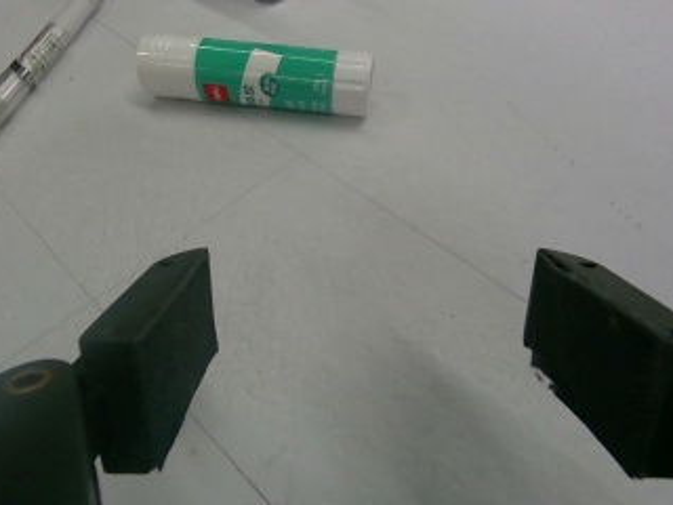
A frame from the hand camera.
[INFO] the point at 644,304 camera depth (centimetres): 7
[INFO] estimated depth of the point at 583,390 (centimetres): 8
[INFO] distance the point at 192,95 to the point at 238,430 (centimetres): 14
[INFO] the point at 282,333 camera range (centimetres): 14
